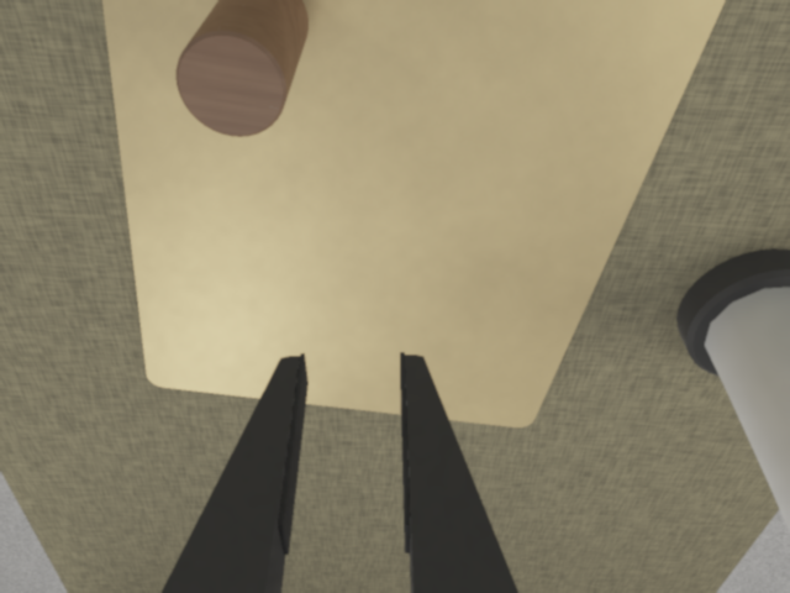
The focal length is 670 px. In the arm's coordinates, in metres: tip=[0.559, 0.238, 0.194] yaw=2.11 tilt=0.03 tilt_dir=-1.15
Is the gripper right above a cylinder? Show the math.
Cylinder: pixel (242, 64)
Spot straight below the gripper: (383, 5)
Gap right in the image ≈ -0.050 m
Gap up in the image ≈ 0.002 m
Image right, in the arm's axes = (cos(yaw), sin(yaw)) = (cos(2.11), sin(2.11)) = (-0.513, 0.858)
Image up, in the arm's axes = (-sin(yaw), cos(yaw)) = (-0.858, -0.513)
Move = gap right · image right + gap up · image up = -0.050 · (-0.513, 0.858) + 0.002 · (-0.858, -0.513) = (0.024, -0.044) m
New position = tip + move = (0.559, 0.238) + (0.024, -0.044) = (0.583, 0.194) m
Distance to move = √(0.024² + (-0.044)²) = 0.050 m
Lined up (within 0.02 m)? 0.050 ≥ 0.02, so no
